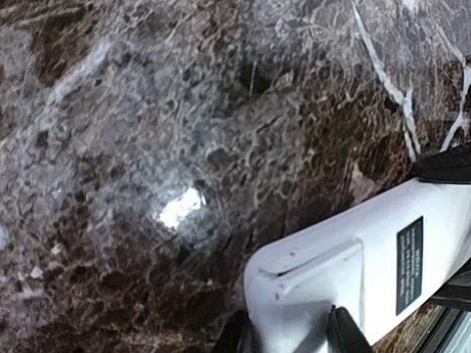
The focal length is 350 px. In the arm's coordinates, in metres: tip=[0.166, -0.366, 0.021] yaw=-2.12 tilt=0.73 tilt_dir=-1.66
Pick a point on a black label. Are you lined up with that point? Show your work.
Black label: pixel (411, 237)
Where the gripper would land if it went straight down: (291, 323)
Gap right in the image ≈ 0.049 m
Gap up in the image ≈ 0.014 m
Image right, in the arm's axes = (cos(yaw), sin(yaw)) = (cos(-2.12), sin(-2.12)) = (-0.522, -0.853)
Image up, in the arm's axes = (-sin(yaw), cos(yaw)) = (0.853, -0.522)
Move = gap right × image right + gap up × image up = 0.049 × (-0.522, -0.853) + 0.014 × (0.853, -0.522) = (-0.014, -0.049) m
New position = tip + move = (0.166, -0.366) + (-0.014, -0.049) = (0.152, -0.415) m
Length of the move = √((-0.014)² + (-0.049)²) = 0.051 m
Lined up (within 0.02 m)? 0.051 ≥ 0.02, so no
